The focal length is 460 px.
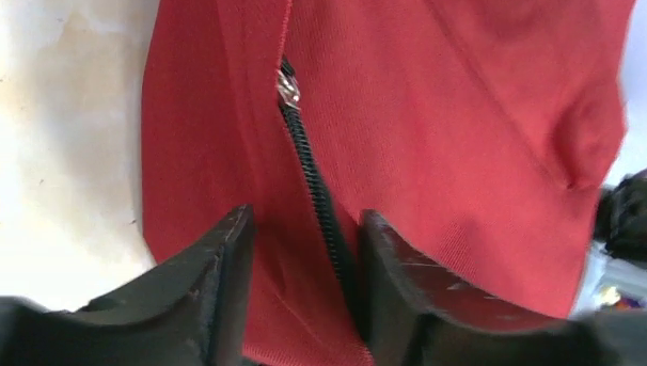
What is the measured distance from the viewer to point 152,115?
174mm

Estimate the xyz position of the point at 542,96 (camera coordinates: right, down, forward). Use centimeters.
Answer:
(12.7, -5.1, 27.0)

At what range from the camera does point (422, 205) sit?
210 mm

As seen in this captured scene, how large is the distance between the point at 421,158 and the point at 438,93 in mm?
34

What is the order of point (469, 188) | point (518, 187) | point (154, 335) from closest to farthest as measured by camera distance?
point (154, 335) → point (469, 188) → point (518, 187)

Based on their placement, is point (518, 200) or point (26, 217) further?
point (518, 200)

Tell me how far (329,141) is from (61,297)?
0.392 ft

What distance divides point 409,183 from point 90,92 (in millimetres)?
131

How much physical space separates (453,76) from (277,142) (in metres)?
0.129

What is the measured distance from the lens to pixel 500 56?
0.240m

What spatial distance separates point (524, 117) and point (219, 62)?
0.638ft

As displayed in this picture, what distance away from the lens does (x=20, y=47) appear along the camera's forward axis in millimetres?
147

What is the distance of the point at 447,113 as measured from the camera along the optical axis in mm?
223

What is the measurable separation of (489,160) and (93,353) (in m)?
0.239

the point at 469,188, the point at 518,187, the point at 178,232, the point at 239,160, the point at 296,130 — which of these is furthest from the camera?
the point at 518,187

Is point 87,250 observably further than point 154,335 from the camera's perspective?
Yes

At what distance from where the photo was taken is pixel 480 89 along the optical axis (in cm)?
24.0

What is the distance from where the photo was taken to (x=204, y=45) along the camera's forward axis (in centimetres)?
14.9

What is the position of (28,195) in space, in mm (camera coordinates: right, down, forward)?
(-105, 5, 158)

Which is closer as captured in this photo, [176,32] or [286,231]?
[286,231]

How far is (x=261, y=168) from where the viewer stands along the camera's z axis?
0.133 metres

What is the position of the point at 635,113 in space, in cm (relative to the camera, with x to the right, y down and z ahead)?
(47.2, -10.6, 70.9)

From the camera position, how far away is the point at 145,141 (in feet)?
0.588
